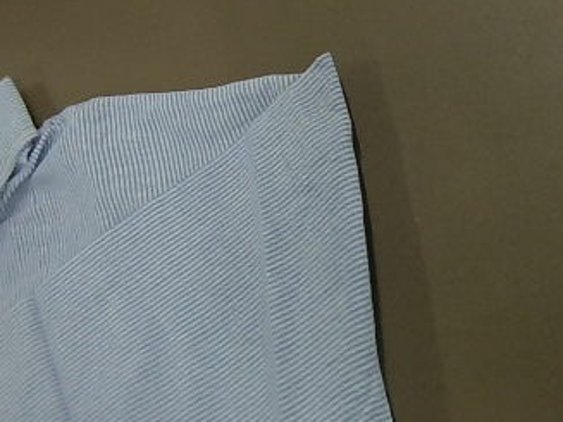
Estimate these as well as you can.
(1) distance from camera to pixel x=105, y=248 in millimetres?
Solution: 407 millimetres
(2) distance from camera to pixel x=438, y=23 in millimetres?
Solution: 350 millimetres
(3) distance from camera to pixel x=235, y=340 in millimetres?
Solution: 356 millimetres
